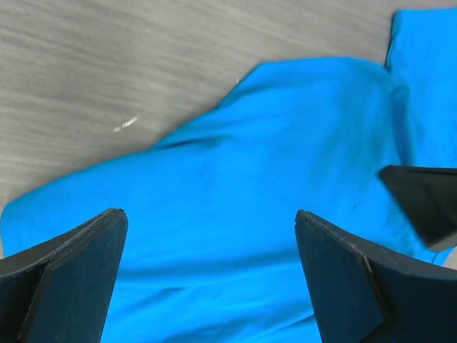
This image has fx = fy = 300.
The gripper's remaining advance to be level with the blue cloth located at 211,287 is 3.0 centimetres.
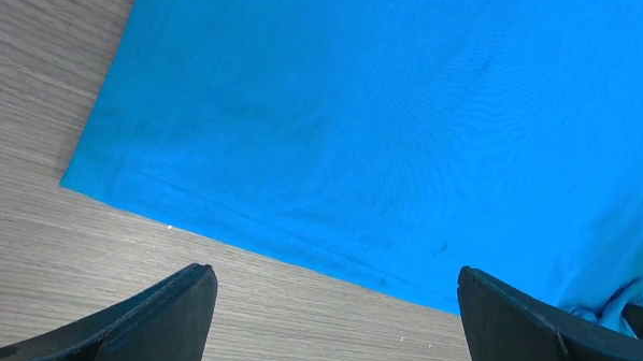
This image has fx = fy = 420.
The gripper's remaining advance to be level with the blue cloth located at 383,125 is 13.0 centimetres.
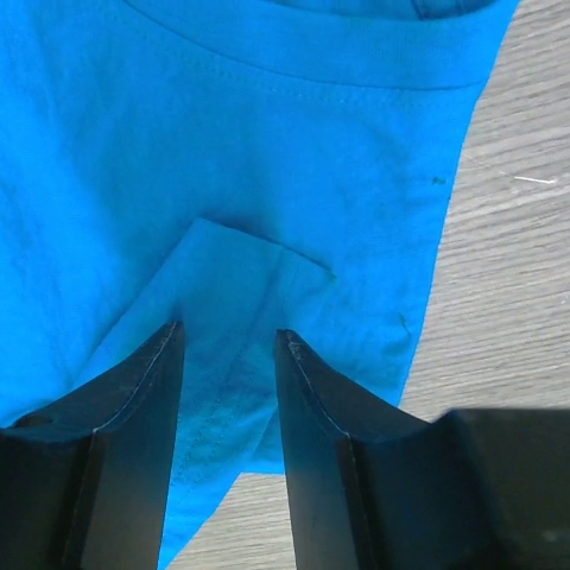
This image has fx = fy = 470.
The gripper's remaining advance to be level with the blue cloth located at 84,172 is 3.7 centimetres.
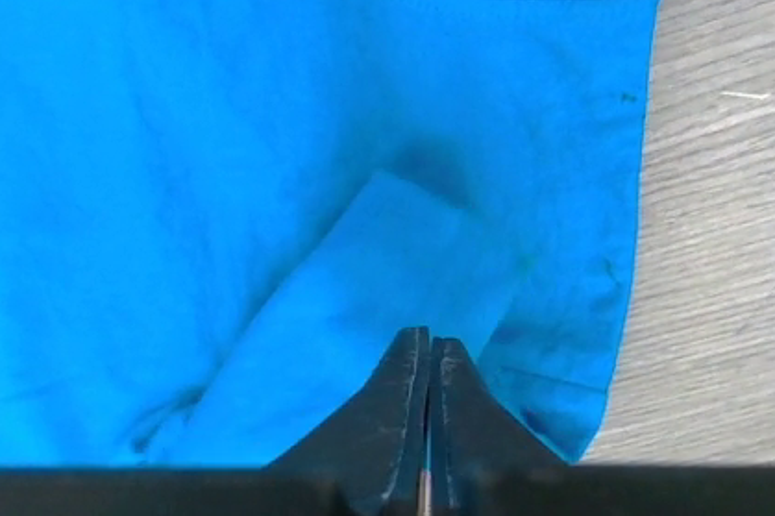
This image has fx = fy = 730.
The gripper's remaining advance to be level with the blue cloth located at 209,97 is 8.5 centimetres.
